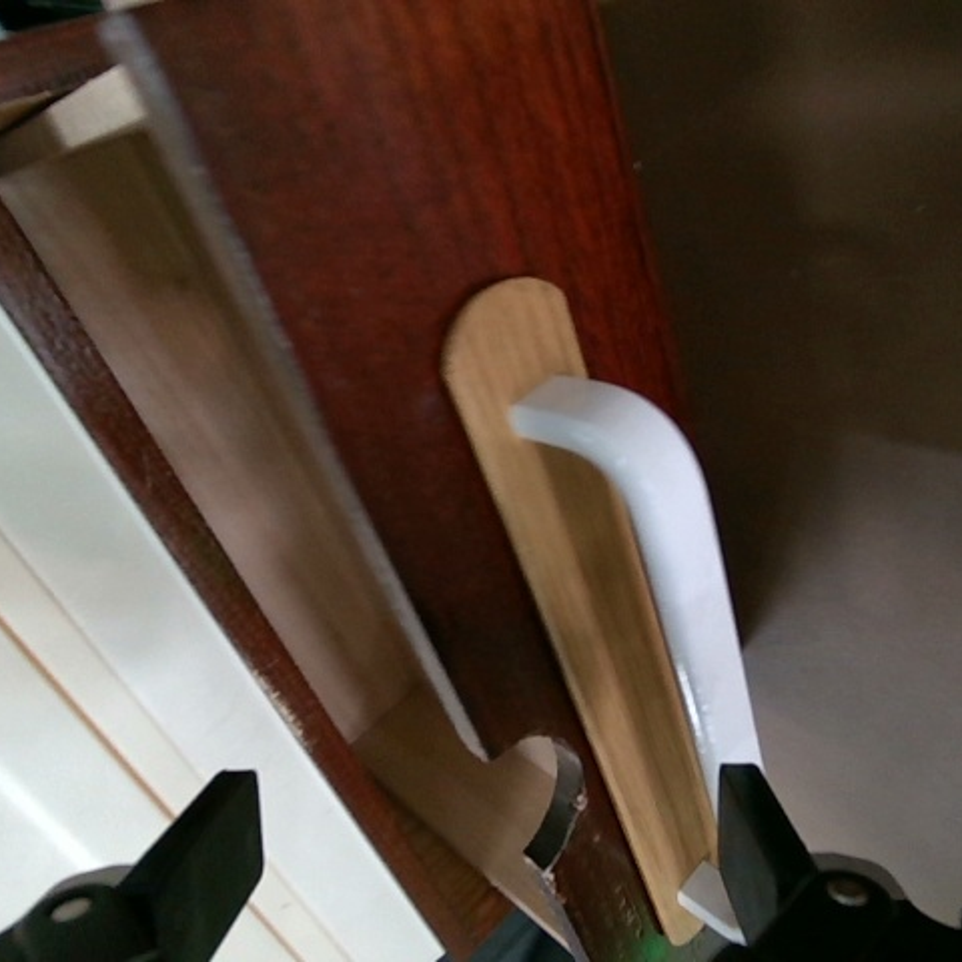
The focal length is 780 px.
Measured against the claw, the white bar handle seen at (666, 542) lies right.
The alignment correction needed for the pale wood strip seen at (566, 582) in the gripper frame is 0.7 in to the right and 1.4 in up.
